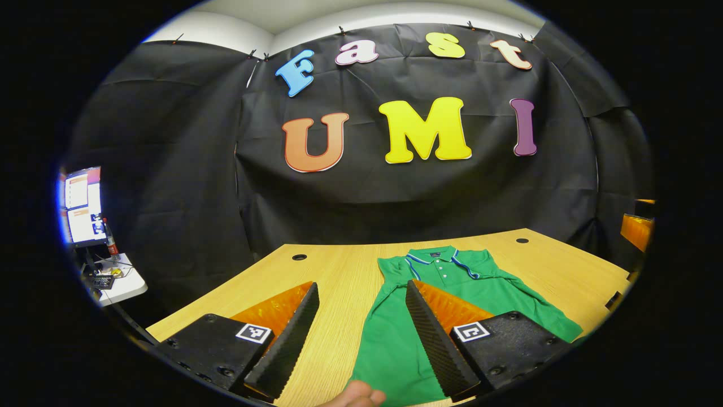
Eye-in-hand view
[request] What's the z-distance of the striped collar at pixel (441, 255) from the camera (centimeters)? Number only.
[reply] 48.3
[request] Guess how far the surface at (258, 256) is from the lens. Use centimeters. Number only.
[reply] 73.1
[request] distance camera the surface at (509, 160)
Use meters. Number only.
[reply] 0.531
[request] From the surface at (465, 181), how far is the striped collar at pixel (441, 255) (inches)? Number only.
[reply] 12.9
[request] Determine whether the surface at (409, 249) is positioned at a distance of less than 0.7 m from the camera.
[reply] Yes
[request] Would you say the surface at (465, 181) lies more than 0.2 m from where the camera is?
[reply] Yes
